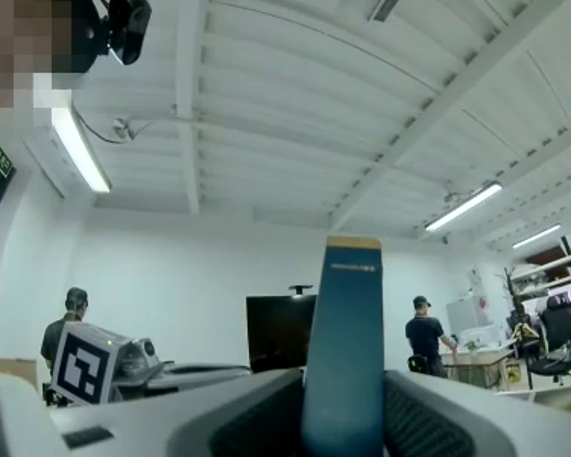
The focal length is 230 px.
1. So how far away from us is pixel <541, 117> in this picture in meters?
1.41
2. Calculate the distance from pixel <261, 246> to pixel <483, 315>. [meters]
3.64
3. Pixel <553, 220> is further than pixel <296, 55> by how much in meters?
1.10
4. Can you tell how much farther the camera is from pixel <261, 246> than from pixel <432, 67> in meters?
1.54
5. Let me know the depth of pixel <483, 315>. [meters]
2.67
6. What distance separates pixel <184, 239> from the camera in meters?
2.75
